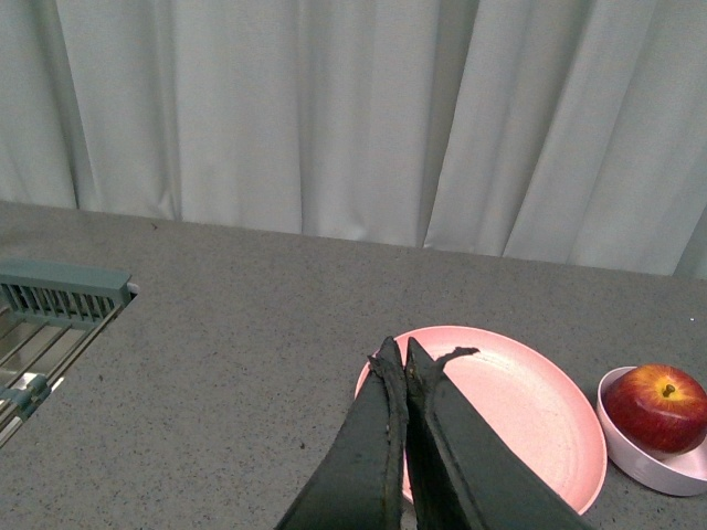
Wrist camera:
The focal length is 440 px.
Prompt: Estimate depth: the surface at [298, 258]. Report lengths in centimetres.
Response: Looks like 67 centimetres.

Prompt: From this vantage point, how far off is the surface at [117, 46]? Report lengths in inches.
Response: The depth is 24 inches.

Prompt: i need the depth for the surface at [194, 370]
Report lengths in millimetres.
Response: Its depth is about 476 millimetres.

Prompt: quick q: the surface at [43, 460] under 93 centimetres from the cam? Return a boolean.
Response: true

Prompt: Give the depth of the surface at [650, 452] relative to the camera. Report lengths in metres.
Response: Depth: 0.39 metres.

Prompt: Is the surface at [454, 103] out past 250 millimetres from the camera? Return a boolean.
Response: true

